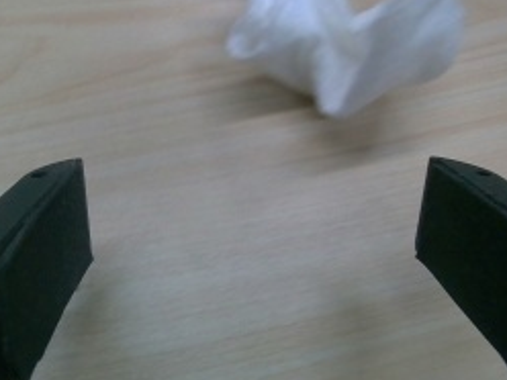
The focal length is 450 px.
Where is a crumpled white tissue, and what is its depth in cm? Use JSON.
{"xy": [344, 33], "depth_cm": 12.9}
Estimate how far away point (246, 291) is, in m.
0.118
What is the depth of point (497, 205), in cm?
7.4
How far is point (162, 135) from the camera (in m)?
0.140
